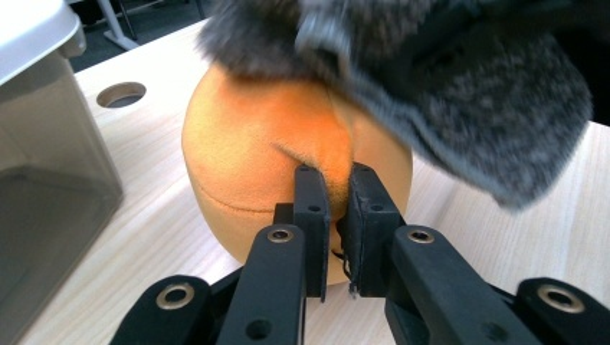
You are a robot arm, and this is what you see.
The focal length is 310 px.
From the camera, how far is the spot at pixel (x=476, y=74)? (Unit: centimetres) 10.7 cm
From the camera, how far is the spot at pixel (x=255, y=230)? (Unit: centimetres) 11.5 cm
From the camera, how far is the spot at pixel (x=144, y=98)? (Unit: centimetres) 32.8 cm
